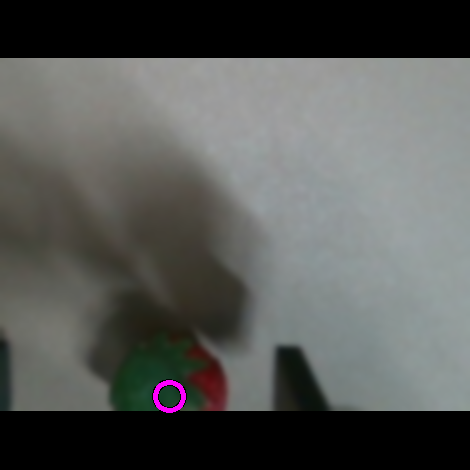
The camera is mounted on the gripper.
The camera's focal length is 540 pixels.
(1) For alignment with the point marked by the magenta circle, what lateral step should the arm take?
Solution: 0.3 in to the right
